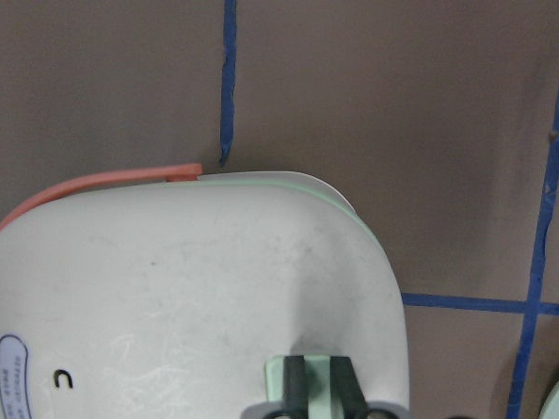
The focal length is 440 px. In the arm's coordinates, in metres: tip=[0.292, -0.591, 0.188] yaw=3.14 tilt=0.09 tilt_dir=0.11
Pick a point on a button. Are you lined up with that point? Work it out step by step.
Button: pixel (274, 374)
Spot straight below the gripper: (317, 383)
Gap right in the picture ~ -0.016 m
Gap up in the picture ~ 0.003 m
Picture right, in the arm's axes = (cos(yaw), sin(yaw)) = (cos(3.14), sin(3.14)) = (-1.000, 0.002)
Picture up, in the arm's axes = (-sin(yaw), cos(yaw)) = (-0.002, -1.000)
Move = gap right * picture right + gap up * picture up = -0.016 * (-1.000, 0.002) + 0.003 * (-0.002, -1.000) = (0.016, -0.003) m
New position = tip + move = (0.292, -0.591) + (0.016, -0.003) = (0.308, -0.594) m
Distance to move = sqrt(0.016**2 + (-0.003)**2) = 0.016 m
Lined up (within 0.02 m)? 0.016 < 0.02, so yes
